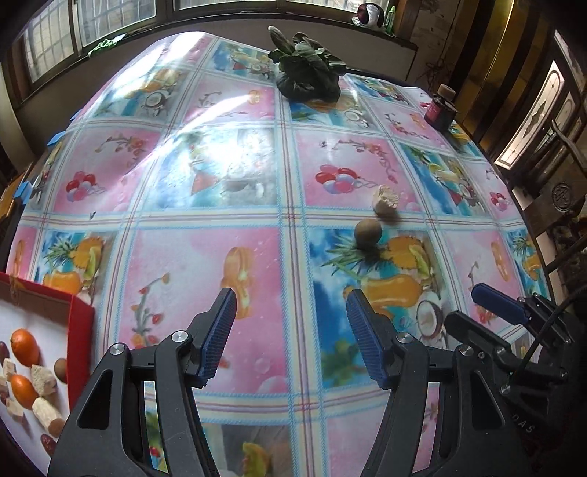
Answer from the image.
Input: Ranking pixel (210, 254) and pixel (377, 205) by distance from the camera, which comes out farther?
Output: Pixel (377, 205).
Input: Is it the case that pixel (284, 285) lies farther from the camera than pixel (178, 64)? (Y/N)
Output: N.
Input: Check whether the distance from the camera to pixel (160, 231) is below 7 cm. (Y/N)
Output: N.
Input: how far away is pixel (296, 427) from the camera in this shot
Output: About 10.8 cm.
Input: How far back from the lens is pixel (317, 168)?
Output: About 22.2 cm.
